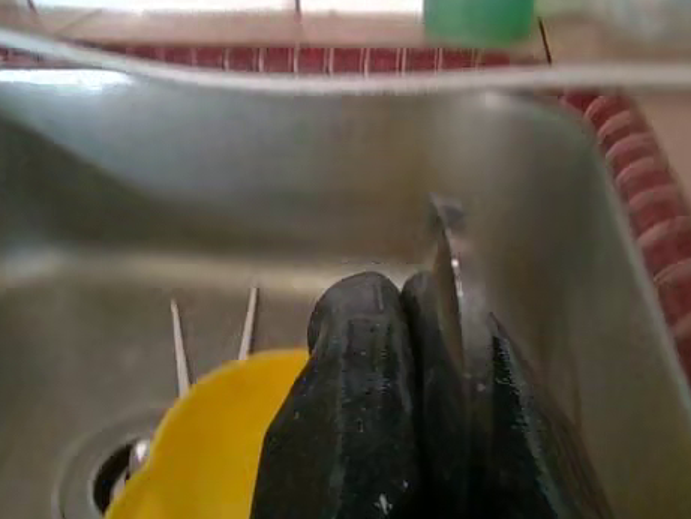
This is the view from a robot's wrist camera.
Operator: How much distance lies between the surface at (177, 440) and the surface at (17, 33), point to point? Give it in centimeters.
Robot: 25.1 centimeters.
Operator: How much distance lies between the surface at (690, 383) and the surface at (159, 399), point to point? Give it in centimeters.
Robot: 26.3 centimeters.
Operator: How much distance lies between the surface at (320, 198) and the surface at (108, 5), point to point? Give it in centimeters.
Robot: 20.6 centimeters.
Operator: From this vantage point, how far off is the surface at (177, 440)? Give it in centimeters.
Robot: 26.0 centimeters.
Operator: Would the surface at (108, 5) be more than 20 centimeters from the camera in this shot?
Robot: Yes.
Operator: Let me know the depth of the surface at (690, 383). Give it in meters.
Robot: 0.168 meters.
